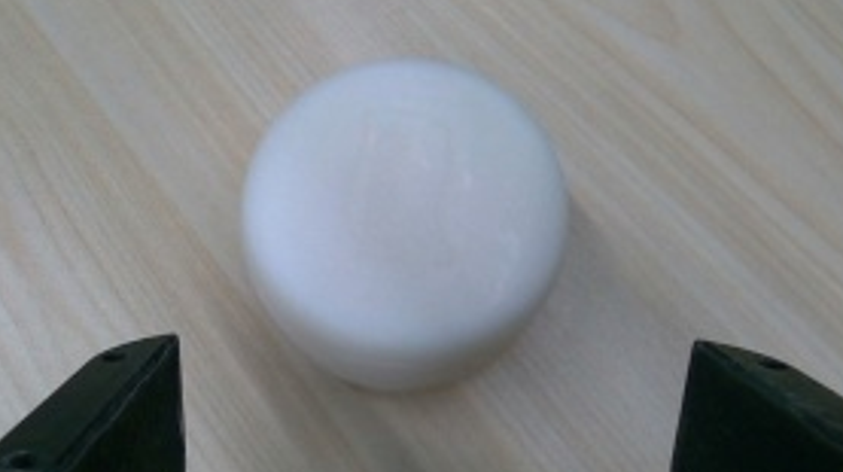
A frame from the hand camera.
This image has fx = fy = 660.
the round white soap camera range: 12 centimetres
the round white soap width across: 6 centimetres
